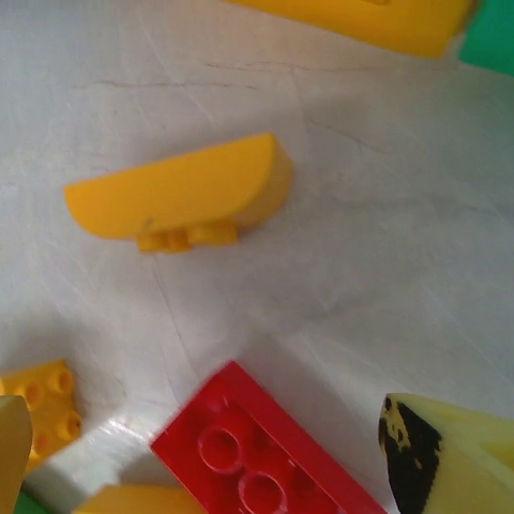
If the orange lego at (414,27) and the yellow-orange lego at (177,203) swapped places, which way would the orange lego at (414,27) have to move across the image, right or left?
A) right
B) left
B
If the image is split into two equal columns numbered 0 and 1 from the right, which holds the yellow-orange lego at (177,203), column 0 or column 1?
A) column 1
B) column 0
A
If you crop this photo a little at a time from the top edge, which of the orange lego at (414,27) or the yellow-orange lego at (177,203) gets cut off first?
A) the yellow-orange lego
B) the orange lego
B
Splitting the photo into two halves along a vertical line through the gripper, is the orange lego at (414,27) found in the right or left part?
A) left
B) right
B
